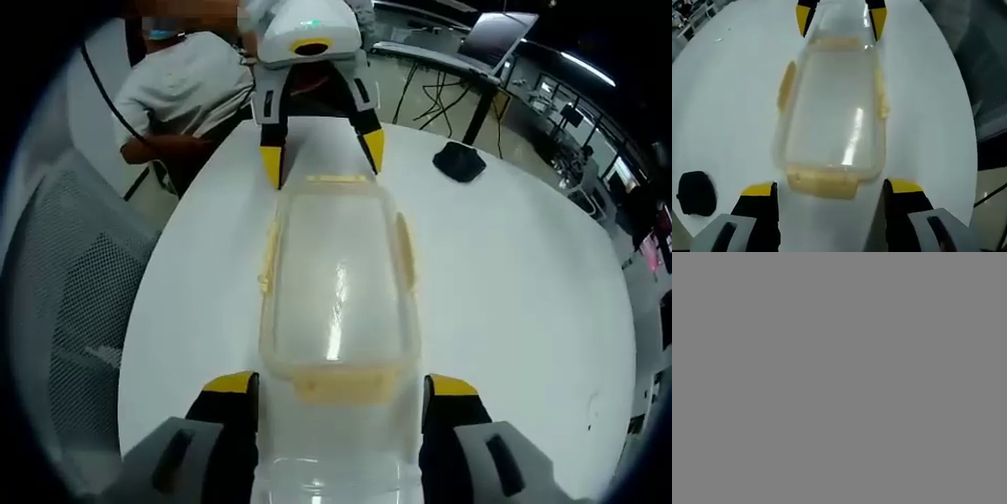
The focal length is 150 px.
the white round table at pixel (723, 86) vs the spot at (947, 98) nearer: The spot at (947, 98).
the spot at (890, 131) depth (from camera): 5.8 inches.
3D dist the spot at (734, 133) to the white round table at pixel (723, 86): 4.3 inches.
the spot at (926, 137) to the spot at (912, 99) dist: 1.9 inches.
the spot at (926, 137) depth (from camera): 5.5 inches.
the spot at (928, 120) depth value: 5.8 inches.
